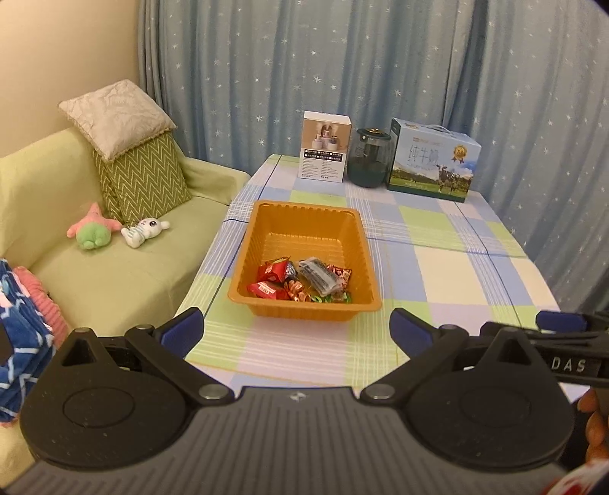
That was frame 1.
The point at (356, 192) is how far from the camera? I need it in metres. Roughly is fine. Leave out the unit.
0.79
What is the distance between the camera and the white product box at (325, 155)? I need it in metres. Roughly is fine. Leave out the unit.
0.79
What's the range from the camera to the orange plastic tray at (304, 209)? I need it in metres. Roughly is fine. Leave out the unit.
0.58
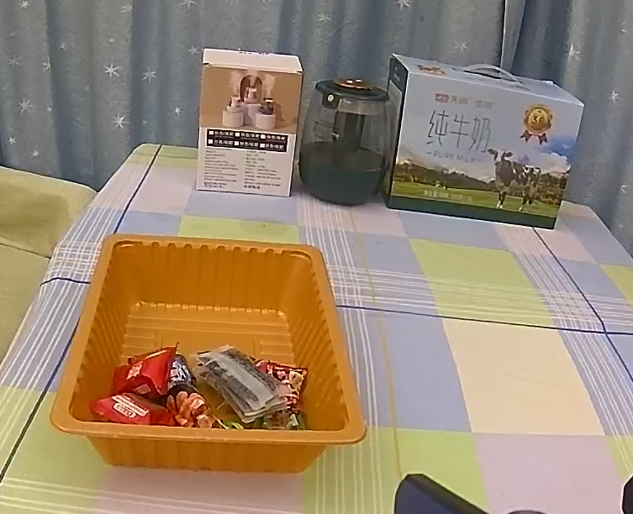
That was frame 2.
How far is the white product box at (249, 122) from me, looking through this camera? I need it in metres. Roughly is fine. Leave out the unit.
0.84
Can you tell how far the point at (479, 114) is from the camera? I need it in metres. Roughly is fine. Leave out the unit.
0.86
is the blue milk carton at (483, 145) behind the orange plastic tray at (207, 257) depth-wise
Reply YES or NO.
YES
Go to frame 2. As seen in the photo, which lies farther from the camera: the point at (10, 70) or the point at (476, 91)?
point at (10, 70)
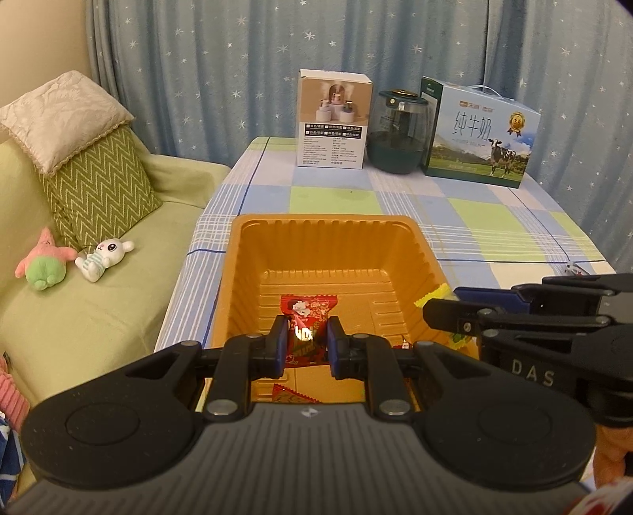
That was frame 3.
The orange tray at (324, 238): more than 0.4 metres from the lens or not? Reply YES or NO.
NO
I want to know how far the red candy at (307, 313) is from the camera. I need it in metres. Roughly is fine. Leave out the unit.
0.15
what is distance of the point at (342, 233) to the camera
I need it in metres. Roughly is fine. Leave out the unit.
0.34
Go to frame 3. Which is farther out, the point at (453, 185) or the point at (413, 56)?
point at (413, 56)
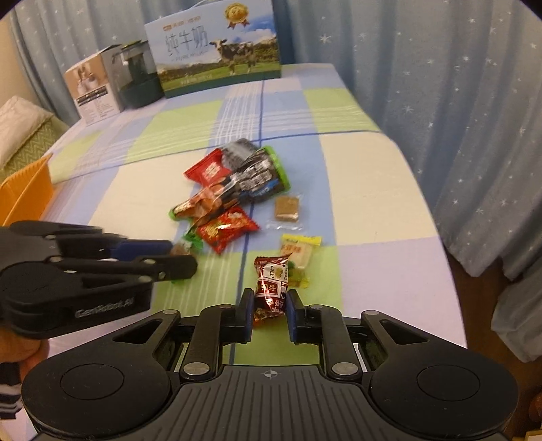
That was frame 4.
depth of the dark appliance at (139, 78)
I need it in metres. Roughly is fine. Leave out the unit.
0.46
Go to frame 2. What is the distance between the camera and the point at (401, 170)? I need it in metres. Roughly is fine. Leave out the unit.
0.89
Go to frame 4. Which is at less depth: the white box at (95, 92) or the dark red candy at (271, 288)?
dark red candy
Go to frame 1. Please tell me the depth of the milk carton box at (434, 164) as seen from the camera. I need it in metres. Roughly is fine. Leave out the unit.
0.76
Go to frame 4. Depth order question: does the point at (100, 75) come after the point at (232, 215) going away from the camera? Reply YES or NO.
YES
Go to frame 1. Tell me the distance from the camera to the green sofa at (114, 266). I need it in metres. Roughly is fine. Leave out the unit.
0.91
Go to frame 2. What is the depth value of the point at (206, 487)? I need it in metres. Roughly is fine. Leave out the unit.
0.43
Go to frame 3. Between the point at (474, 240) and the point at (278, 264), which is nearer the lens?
point at (278, 264)
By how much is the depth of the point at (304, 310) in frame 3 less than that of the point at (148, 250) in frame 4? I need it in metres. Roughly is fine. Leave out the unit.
0.04
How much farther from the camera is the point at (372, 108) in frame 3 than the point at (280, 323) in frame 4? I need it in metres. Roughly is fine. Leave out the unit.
0.35
